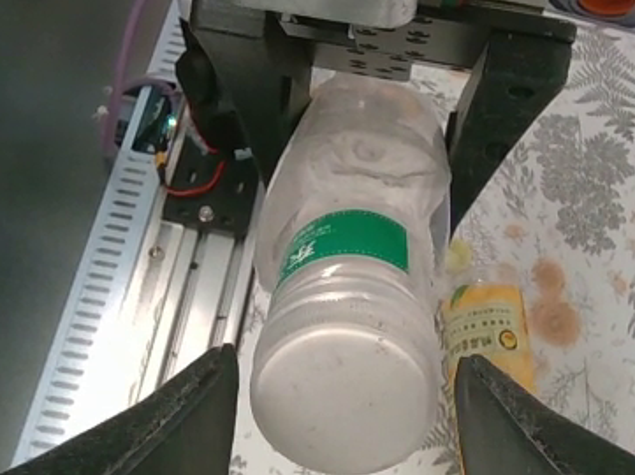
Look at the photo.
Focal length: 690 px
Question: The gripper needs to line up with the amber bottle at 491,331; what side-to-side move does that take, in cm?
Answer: 10.2 cm to the right

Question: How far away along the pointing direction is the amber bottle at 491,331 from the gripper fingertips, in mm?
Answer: Approx. 217 mm

